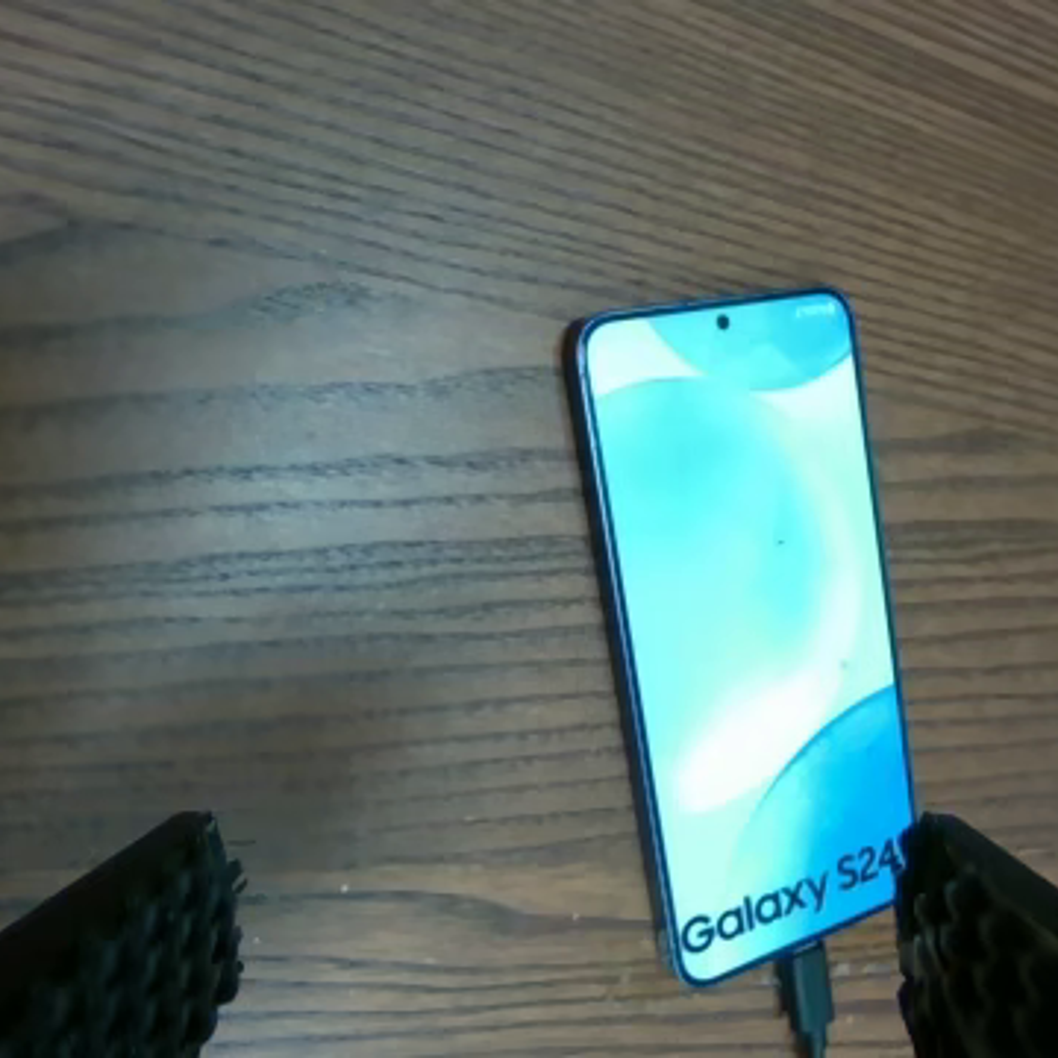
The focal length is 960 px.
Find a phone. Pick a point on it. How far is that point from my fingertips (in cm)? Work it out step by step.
Where the fingertips would meet: at (529, 868), depth ≈ 9.5 cm
Phone: at (742, 636), depth ≈ 22.6 cm
Forward = object depth - fingertip depth = 22.6 - 9.5 = 13.1 cm
Right of the fingertips ≈ 4.9 cm
Down from the fingertips ≈ -0.9 cm
Straight-line distance = √(forward² + right² + down²) = √(13.1² + 4.9² + (-0.9)²) = 14.0 cm
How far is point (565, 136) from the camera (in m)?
0.214
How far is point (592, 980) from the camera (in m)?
0.223
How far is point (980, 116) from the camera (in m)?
0.262
